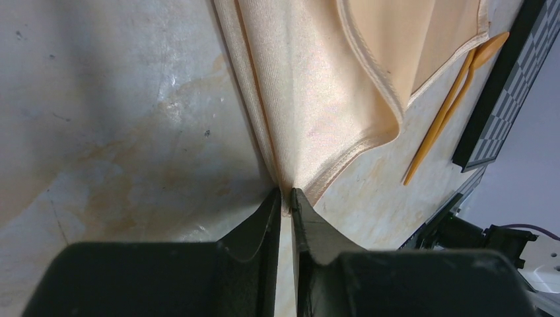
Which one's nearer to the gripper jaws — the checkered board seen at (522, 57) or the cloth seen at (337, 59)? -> The cloth
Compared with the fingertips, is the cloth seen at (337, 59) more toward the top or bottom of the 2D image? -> Top
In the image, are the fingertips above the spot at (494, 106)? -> No
